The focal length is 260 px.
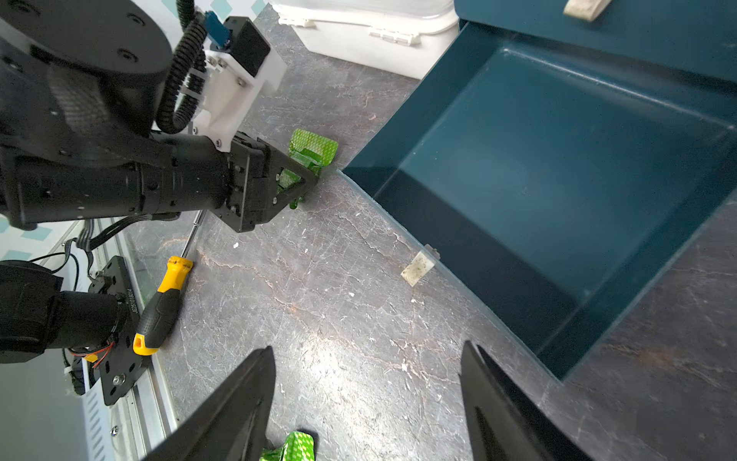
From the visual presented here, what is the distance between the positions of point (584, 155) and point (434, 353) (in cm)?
18.5

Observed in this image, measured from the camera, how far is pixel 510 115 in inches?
9.18

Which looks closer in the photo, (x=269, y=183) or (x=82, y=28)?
(x=82, y=28)

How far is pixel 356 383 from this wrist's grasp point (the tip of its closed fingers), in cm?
14.4

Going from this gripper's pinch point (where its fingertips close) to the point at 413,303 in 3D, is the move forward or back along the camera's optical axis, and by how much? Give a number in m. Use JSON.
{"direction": "forward", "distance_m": 0.125}

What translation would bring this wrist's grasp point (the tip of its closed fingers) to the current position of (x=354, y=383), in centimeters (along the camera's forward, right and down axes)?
(12.3, -0.8, 7.6)

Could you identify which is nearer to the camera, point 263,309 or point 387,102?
point 263,309

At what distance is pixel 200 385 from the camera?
279 millimetres

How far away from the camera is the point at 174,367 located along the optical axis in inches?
11.87

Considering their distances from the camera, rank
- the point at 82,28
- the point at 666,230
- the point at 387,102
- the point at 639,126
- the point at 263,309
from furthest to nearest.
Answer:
the point at 387,102 > the point at 263,309 > the point at 639,126 > the point at 666,230 > the point at 82,28

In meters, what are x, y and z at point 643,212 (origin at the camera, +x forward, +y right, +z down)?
(0.176, 0.192, -0.007)

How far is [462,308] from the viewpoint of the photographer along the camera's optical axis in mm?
204

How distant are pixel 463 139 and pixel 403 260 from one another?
0.395 ft

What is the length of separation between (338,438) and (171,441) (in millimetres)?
192

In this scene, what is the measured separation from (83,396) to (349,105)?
506 mm

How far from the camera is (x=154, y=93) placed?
131 millimetres

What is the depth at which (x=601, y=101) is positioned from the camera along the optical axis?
207mm

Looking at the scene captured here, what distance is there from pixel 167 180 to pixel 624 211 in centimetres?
31.8

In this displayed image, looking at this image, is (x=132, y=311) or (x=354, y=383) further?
(x=132, y=311)

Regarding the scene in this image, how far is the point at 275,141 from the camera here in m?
0.361

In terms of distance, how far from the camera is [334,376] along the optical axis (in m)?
0.227

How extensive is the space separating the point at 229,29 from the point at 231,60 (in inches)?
0.97

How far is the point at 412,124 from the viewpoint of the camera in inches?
9.64

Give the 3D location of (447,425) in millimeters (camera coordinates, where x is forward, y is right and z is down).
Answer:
(184, 60, 134)

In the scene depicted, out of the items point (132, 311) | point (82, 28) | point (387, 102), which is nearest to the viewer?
point (82, 28)

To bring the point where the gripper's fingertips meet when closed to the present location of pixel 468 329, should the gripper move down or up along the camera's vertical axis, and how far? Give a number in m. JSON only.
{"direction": "down", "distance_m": 0.025}

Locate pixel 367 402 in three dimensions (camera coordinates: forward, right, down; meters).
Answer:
(0.210, 0.003, 0.136)
